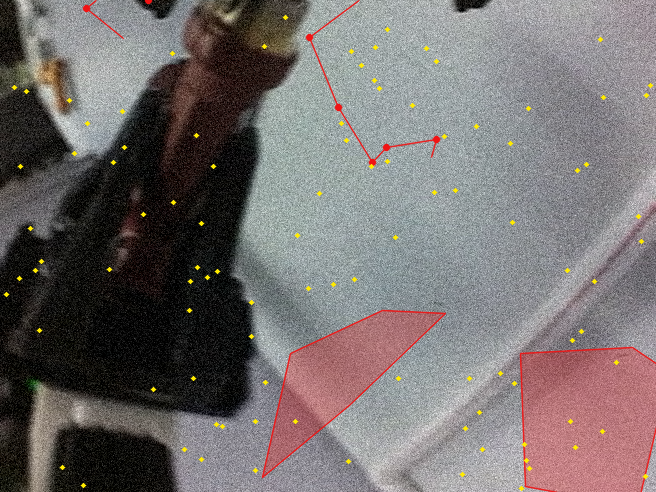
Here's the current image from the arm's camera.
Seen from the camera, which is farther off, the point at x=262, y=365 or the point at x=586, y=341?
The point at x=262, y=365.

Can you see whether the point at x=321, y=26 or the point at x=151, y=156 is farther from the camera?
The point at x=321, y=26.

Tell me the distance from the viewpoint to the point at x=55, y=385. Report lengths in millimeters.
Around 147 mm.

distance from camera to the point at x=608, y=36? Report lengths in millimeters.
Around 209 mm.

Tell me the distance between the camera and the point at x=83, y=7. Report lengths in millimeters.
Around 564 mm.

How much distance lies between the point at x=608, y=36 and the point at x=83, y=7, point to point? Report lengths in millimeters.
Around 642 mm.

